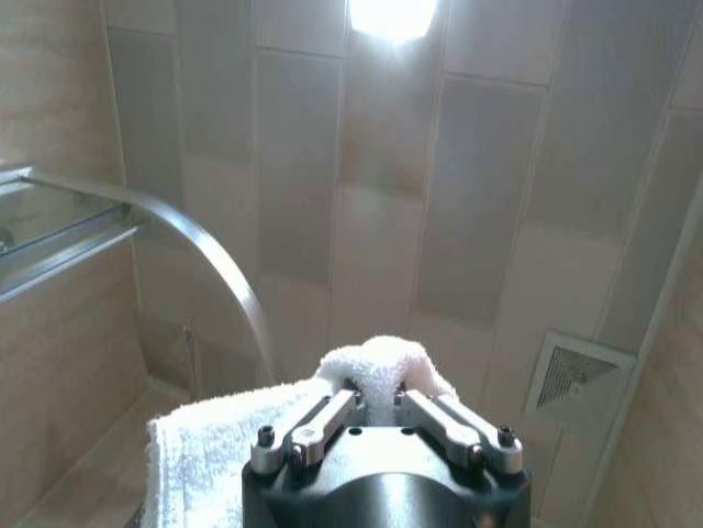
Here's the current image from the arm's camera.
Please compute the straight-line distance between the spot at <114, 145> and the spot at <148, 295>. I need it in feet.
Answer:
1.6 feet
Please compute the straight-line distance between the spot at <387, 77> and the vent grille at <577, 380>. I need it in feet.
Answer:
3.2 feet
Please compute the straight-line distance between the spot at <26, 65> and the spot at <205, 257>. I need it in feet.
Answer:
2.5 feet
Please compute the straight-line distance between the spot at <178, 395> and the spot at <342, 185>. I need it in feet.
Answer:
3.5 feet
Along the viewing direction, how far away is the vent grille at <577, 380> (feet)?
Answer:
4.0 feet
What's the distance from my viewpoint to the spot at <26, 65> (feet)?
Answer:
3.6 feet
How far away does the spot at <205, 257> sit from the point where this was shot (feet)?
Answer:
3.1 feet
